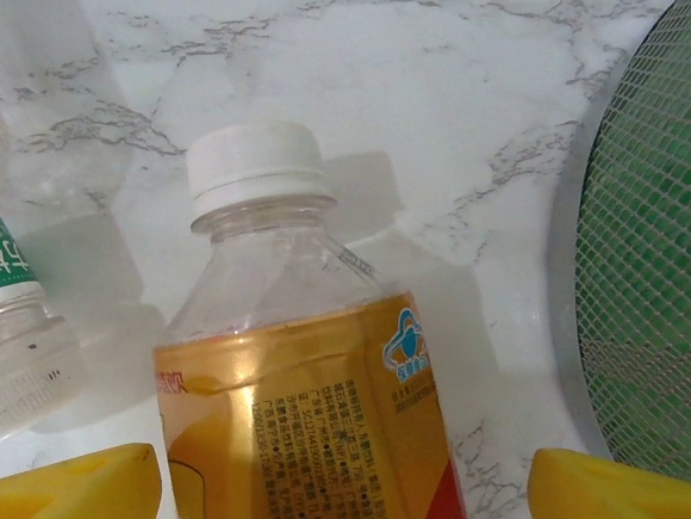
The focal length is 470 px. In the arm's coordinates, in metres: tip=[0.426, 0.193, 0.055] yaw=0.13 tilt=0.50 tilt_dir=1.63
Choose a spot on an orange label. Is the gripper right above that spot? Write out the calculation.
Orange label: pixel (309, 453)
Spot straight below the gripper: (345, 471)
Gap right in the picture ≈ -0.006 m
Gap up in the picture ≈ 0.009 m
Picture right, in the arm's axes = (cos(yaw), sin(yaw)) = (cos(0.13), sin(0.13)) = (0.992, 0.130)
Picture up, in the arm's axes = (-sin(yaw), cos(yaw)) = (-0.130, 0.992)
Move = gap right × picture right + gap up × picture up = -0.006 × (0.992, 0.130) + 0.009 × (-0.130, 0.992) = (-0.007, 0.008) m
New position = tip + move = (0.426, 0.193) + (-0.007, 0.008) = (0.419, 0.201) m
Length of the move = √((-0.007)² + 0.008²) = 0.011 m
Lined up (within 0.02 m)? 0.011 < 0.02, so yes
